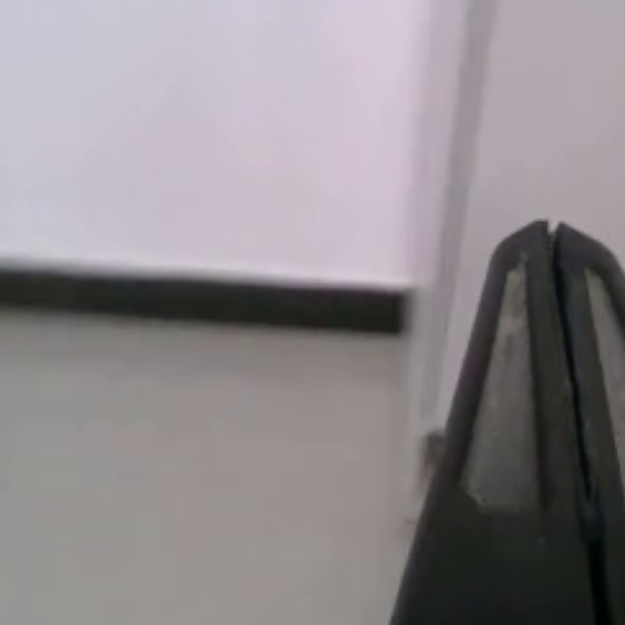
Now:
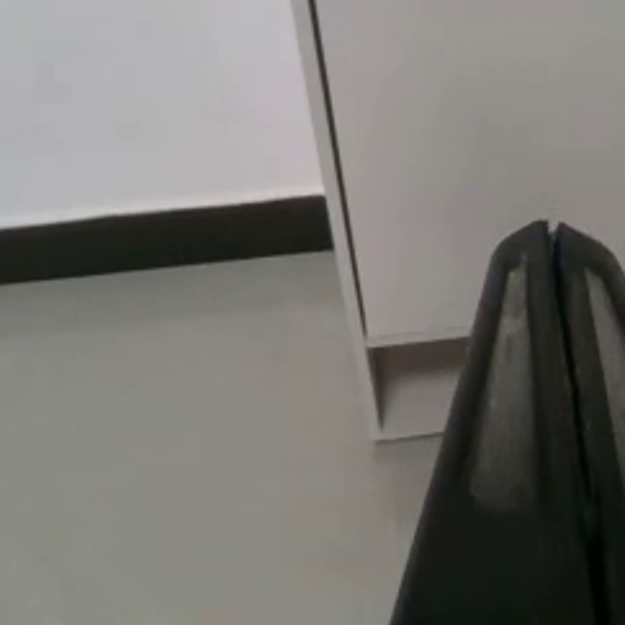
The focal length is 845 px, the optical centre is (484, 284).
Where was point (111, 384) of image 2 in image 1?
[183, 421]
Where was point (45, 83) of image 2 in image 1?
[186, 152]
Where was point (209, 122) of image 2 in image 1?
[316, 207]
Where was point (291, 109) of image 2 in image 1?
[389, 208]
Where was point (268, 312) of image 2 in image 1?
[331, 379]
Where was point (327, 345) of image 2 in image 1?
[380, 419]
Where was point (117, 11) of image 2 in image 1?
[265, 105]
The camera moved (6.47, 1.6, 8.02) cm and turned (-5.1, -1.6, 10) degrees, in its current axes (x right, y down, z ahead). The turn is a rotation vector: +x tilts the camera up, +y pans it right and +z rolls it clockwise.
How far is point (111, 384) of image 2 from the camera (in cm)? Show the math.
Match in image 1: (183, 421)
Lens distortion: small
With the camera's turn undone = (183, 421) rotated by (5.1, 1.6, -10) degrees = (234, 391)
Parallax in x = 234 - 111 = 123 px
Pixels from centre = 234 - 484 = -250 px
Depth = (focal length · move right - pixels from centre · move ahead) / parallax = (845 · 6.47 - (-250) · 8.02) / 123 = (5467.15 - (-2005)) / 123 = 7472.15 / 123 = 60.7 cm
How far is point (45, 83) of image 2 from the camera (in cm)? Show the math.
Match in image 1: (186, 152)
Lens distortion: small
With the camera's turn undone = (186, 152) rotated by (5.1, 1.6, -10) degrees = (183, 128)
Parallax in x = 183 - 45 = 138 px
Pixels from centre = 183 - 484 = -301 px
Depth = (focal length · move right - pixels from centre · move ahead) / parallax = (845 · 6.47 - (-301) · 8.02) / 138 = (5467.15 - (-2414.02)) / 138 = 7881.17 / 138 = 57.1 cm
